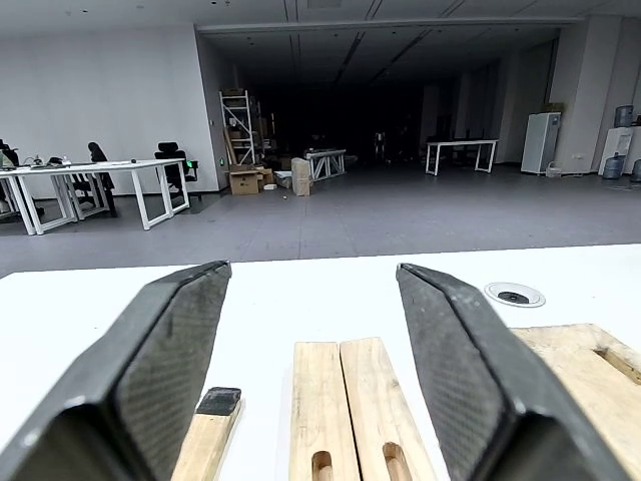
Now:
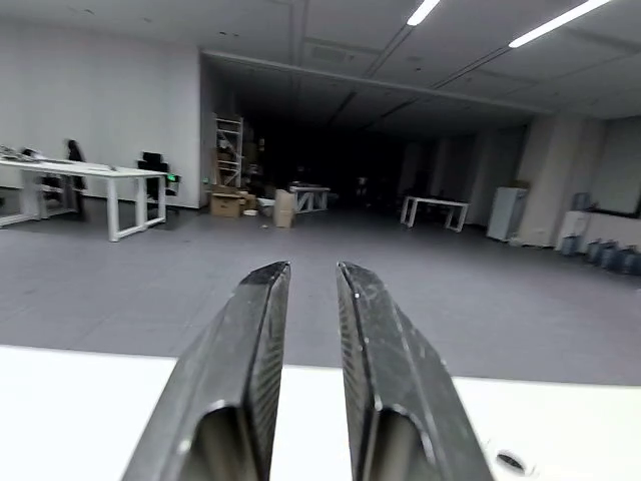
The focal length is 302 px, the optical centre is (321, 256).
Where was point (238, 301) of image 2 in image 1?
on the gripper
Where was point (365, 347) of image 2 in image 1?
on the gripper
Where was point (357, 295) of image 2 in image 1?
moved
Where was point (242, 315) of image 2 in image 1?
on the gripper
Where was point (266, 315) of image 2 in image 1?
on the gripper
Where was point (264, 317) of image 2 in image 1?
on the gripper
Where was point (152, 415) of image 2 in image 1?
on the gripper
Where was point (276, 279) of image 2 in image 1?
on the gripper
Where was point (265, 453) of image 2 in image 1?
on the gripper
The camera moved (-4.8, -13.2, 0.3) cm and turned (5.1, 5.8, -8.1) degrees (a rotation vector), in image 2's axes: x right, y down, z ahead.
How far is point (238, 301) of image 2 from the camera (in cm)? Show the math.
Match in image 1: it moves with the camera, so can't triangulate
Depth ~ 7.0 cm
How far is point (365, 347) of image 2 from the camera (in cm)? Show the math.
Match in image 1: it moves with the camera, so can't triangulate
Depth ~ 6.0 cm
